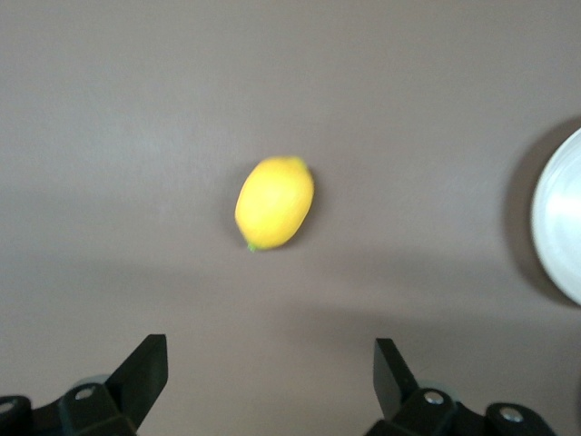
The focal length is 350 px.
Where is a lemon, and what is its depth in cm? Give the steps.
Location: (275, 199)
Edges: (250, 248), (296, 156)
Span in the image = sqrt((296 - 250)^2 + (248 - 156)^2) = 103 px
Actual span: about 9.3 cm
Distance = focal length * actual span / span in the image = 350 * 9.3 / 103 = 31.6 cm
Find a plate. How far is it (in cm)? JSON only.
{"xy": [556, 213], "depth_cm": 33.8}
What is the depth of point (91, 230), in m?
0.359
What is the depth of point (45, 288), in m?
0.363
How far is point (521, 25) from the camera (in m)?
0.339
